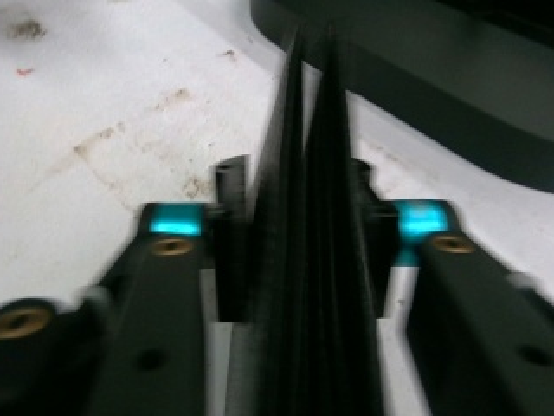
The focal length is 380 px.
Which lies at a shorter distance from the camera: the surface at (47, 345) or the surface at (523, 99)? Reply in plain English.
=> Looks like the surface at (47, 345).
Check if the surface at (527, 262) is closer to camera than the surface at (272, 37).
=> Yes
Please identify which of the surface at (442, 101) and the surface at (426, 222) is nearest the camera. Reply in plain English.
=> It's the surface at (426, 222).
